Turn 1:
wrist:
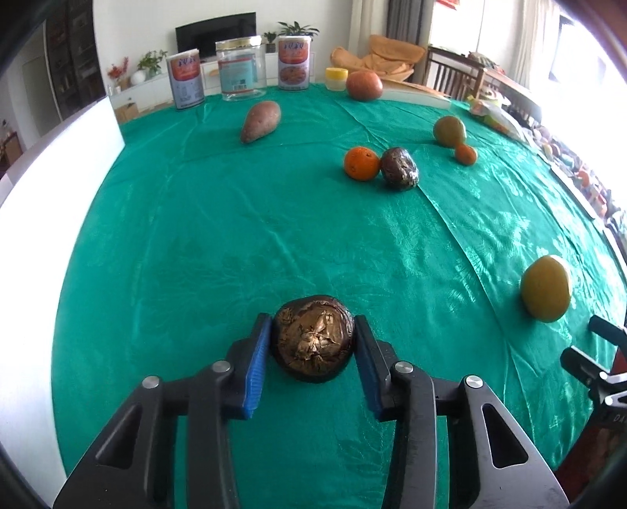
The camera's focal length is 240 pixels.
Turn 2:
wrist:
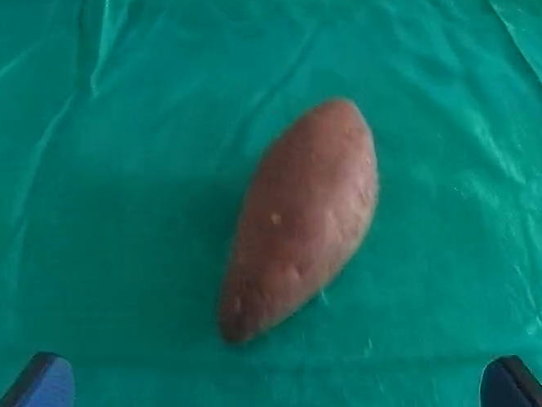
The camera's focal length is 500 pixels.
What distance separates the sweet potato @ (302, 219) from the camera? Looks like 136 mm.
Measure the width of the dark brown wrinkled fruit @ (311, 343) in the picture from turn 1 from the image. I'd put it at 36 mm.
